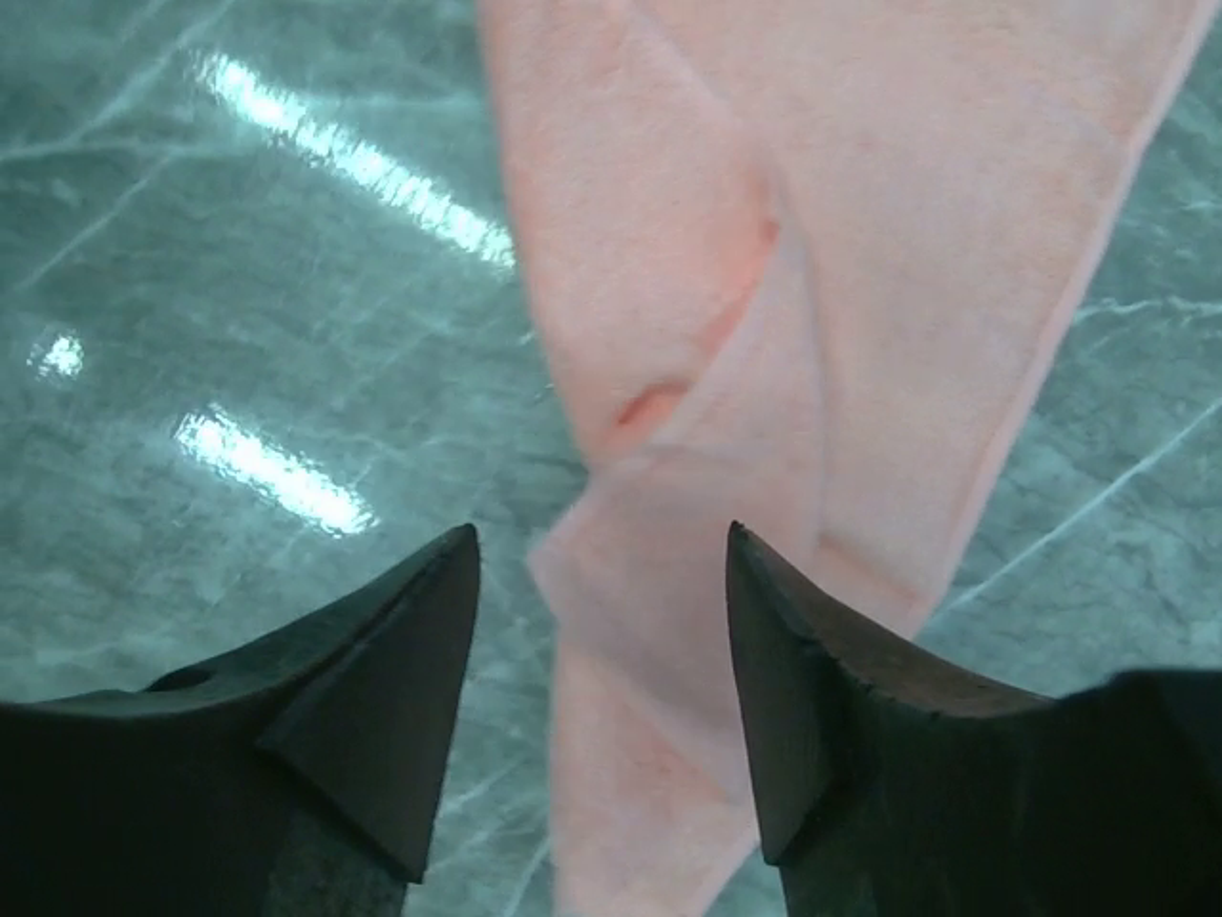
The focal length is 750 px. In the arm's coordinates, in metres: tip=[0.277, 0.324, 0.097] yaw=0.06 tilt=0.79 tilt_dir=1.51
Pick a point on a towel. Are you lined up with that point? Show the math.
Towel: pixel (812, 224)
Spot straight below the gripper: (578, 489)
Error right in the picture ≈ 0.075 m
Error up in the picture ≈ 0.084 m
Picture right, in the arm's axes = (cos(yaw), sin(yaw)) = (cos(0.06), sin(0.06)) = (0.998, 0.060)
Picture up, in the arm's axes = (-sin(yaw), cos(yaw)) = (-0.060, 0.998)
Move = error right × picture right + error up × picture up = 0.075 × (0.998, 0.060) + 0.084 × (-0.060, 0.998) = (0.070, 0.088) m
New position = tip + move = (0.277, 0.324) + (0.070, 0.088) = (0.347, 0.412) m
Length of the move = √(0.070² + 0.088²) = 0.112 m
Lined up (within 0.02 m)? 0.112 ≥ 0.02, so no
